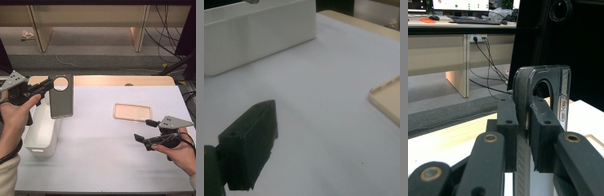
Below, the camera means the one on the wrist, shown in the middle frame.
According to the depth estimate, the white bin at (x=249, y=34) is 36 cm from the camera.
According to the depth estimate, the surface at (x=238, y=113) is 28 cm from the camera.
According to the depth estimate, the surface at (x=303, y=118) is 26 cm from the camera.
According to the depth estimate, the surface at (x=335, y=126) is 23 cm from the camera.
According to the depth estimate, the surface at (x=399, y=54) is 34 cm from the camera.
